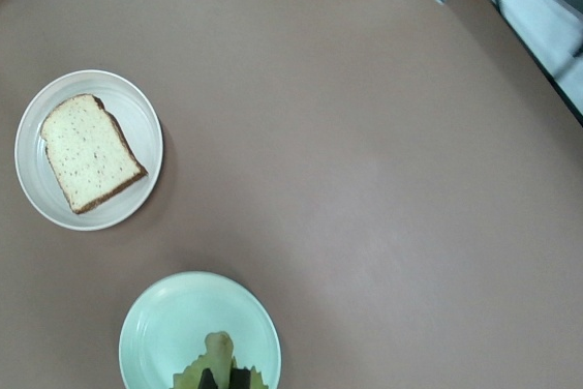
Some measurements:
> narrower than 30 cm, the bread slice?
yes
